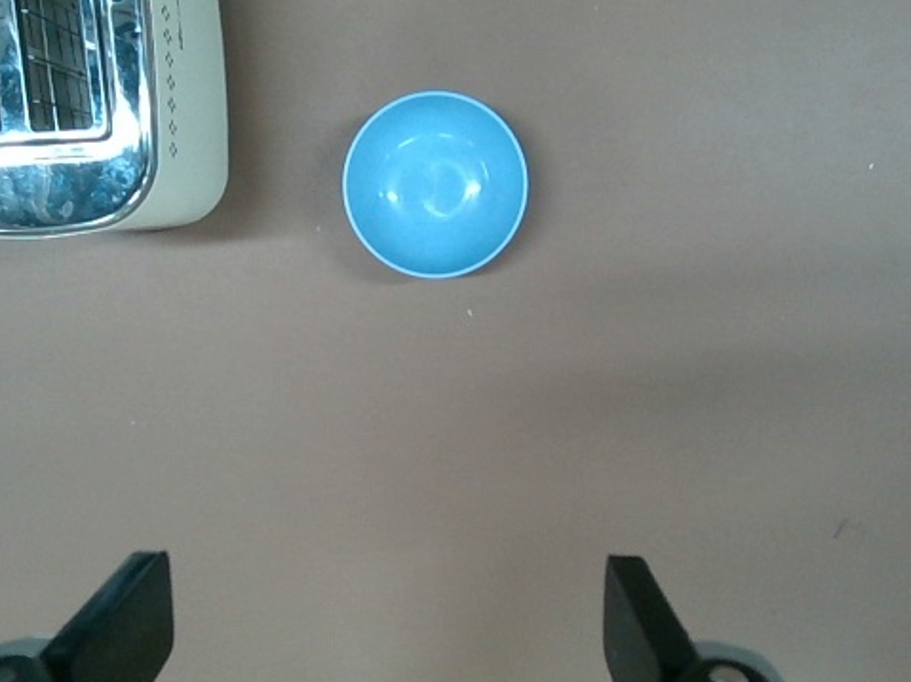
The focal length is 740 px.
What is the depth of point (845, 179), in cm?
58.9
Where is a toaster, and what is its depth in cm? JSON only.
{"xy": [38, 38], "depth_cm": 42.4}
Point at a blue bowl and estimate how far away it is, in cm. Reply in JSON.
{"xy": [438, 181], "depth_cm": 57.0}
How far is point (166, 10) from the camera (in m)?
0.434
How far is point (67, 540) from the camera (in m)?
0.634
